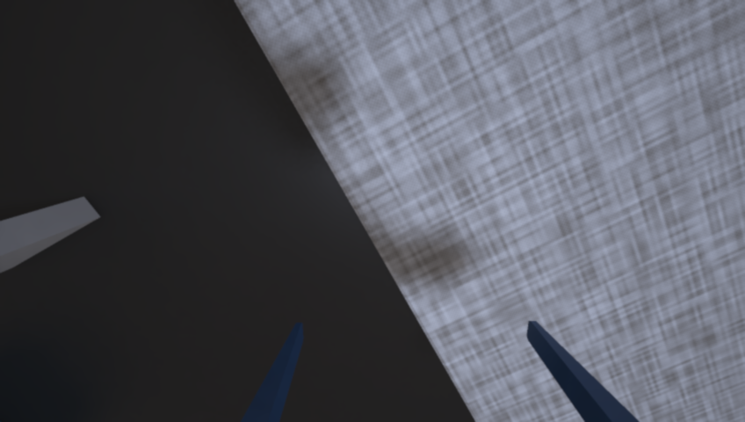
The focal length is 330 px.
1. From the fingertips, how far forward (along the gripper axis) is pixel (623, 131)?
For the fingertips to be even with pixel (623, 131), the arm must advance 6.0 cm.
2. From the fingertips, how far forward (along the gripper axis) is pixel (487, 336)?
For the fingertips to be even with pixel (487, 336), the arm must advance 6.0 cm.
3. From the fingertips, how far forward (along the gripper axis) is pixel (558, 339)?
For the fingertips to be even with pixel (558, 339), the arm must advance 6.1 cm.
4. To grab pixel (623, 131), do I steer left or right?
Measured against the claw, pixel (623, 131) lies right.
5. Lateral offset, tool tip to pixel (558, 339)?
The arm's lateral step to align the jaws with pixel (558, 339) is 9.9 cm to the right.
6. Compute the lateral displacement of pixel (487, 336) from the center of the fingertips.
Relative to the jaws, the side-to-side position of pixel (487, 336) is 5.4 cm to the right.
